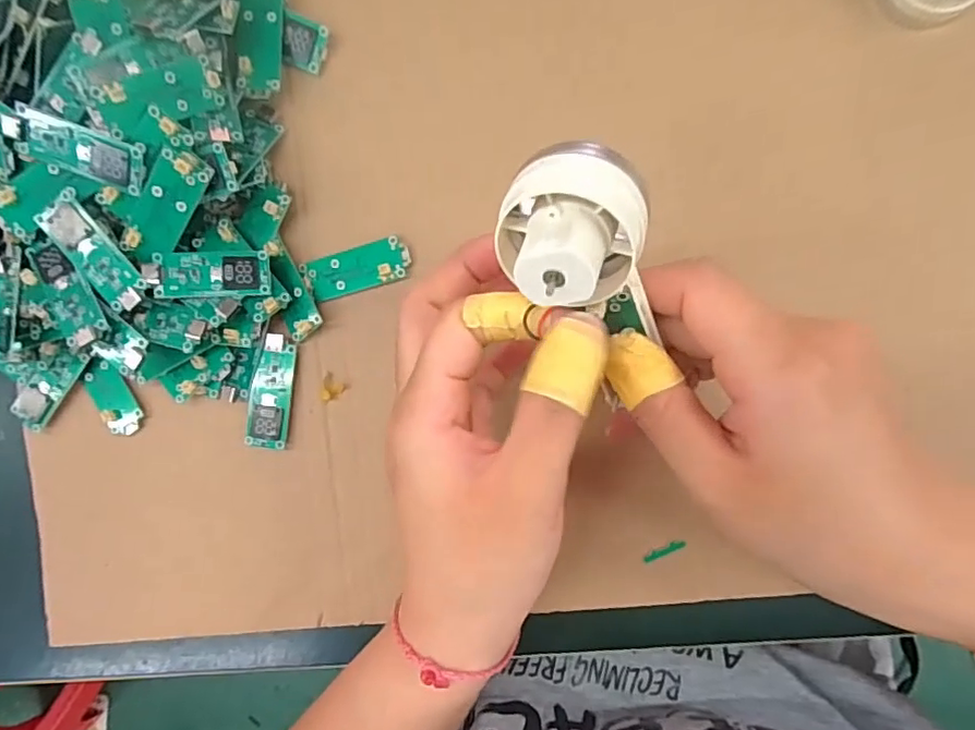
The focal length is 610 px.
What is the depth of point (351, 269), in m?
0.27
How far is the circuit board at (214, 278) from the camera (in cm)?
26.4
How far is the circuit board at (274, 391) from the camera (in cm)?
27.9
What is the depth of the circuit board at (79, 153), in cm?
24.3
